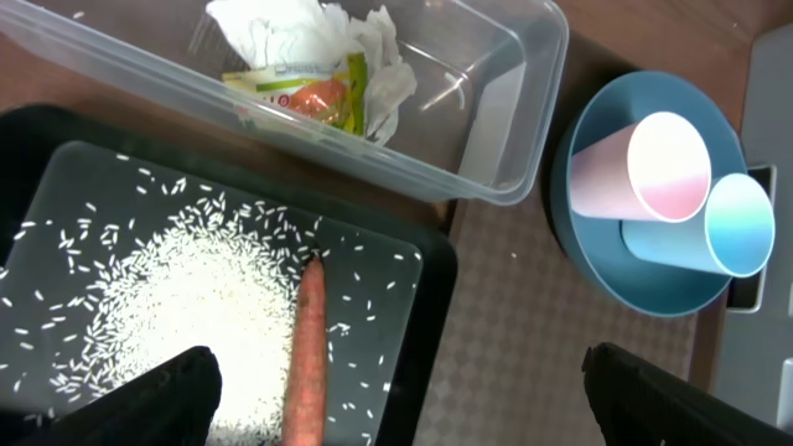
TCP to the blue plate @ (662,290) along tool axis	8.4 inches.
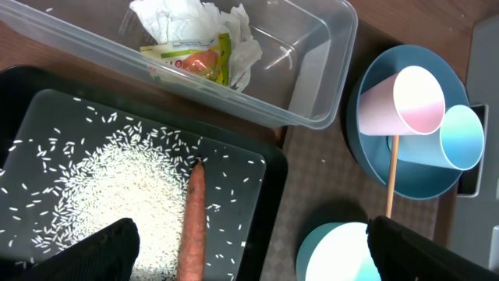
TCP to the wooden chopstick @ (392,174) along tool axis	6.8 inches.
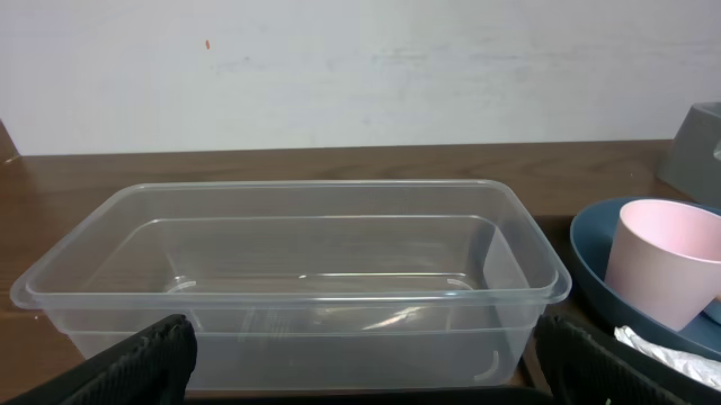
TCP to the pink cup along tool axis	5.0 inches.
